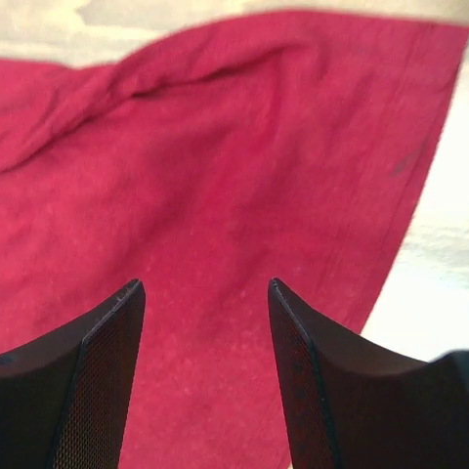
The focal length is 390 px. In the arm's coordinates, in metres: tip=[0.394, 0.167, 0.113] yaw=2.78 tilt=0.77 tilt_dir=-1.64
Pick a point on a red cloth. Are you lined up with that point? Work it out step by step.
Red cloth: pixel (254, 149)
Where the gripper would land if it went straight down: (250, 246)
Error right in the picture: about 0.003 m
Error up in the picture: about 0.060 m
Picture right, in the arm's axes = (cos(yaw), sin(yaw)) = (cos(2.78), sin(2.78)) = (-0.935, 0.354)
Picture up, in the arm's axes = (-sin(yaw), cos(yaw)) = (-0.354, -0.935)
Move = error right * picture right + error up * picture up = 0.003 * (-0.935, 0.354) + 0.060 * (-0.354, -0.935) = (-0.024, -0.055) m
New position = tip + move = (0.394, 0.167) + (-0.024, -0.055) = (0.370, 0.112) m
Distance to move = sqrt((-0.024)^2 + (-0.055)^2) = 0.060 m
Lined up (within 0.02 m)? 0.060 >= 0.02, so no
